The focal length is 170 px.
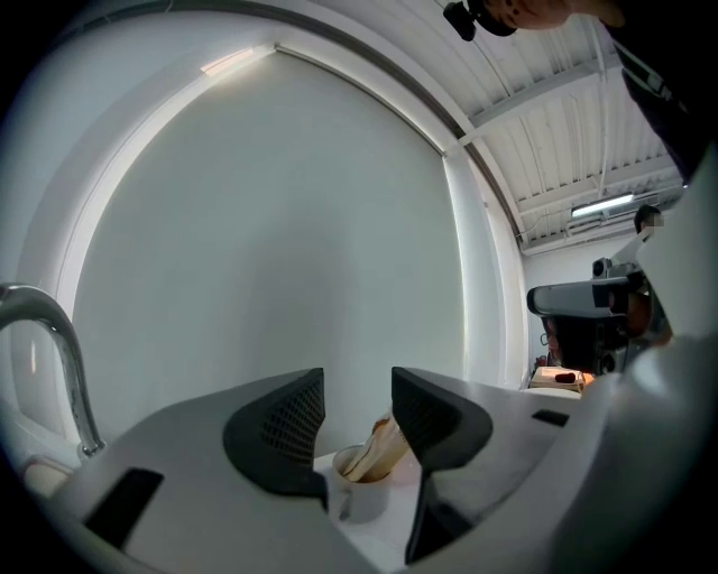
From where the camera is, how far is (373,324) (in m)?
0.498

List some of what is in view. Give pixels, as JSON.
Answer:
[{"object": "cup", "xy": [362, 491]}]

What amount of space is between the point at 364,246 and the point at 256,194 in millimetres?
338

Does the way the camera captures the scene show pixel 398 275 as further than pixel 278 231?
Yes

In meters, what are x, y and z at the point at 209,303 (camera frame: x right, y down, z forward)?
(-0.298, 0.031, 0.269)

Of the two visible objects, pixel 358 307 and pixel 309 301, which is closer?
pixel 309 301

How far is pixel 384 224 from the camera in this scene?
607 millimetres

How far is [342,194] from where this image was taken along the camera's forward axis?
0.514m

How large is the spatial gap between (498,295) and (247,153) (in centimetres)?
139.1

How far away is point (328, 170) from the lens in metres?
0.496

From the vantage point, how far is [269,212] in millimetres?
369

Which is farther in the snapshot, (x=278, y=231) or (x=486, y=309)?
(x=486, y=309)

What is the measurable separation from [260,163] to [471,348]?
4.423 feet

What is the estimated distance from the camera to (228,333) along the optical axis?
282 mm

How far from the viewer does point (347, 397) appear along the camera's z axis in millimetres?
403

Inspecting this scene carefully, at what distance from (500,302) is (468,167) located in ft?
3.920

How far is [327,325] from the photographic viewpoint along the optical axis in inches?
16.23

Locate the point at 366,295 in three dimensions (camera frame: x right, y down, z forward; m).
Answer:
(0.018, 0.024, 0.501)
